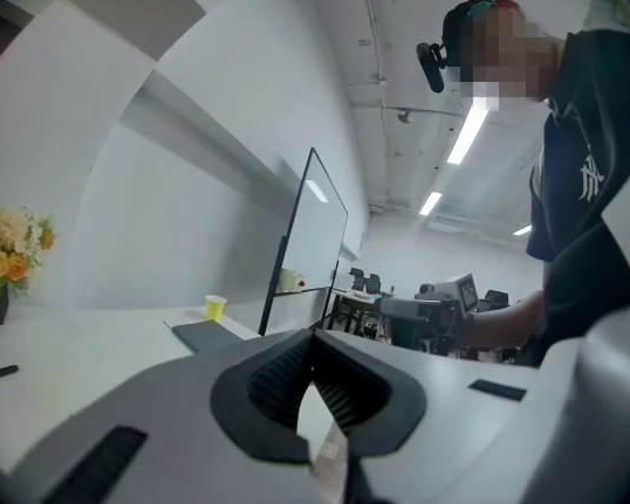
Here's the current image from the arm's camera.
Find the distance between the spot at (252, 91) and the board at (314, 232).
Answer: 0.91 m.
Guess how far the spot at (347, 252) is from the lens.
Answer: 3.59 m.
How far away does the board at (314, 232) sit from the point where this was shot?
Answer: 1.24 m.
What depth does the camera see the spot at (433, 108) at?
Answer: 1.57 m.
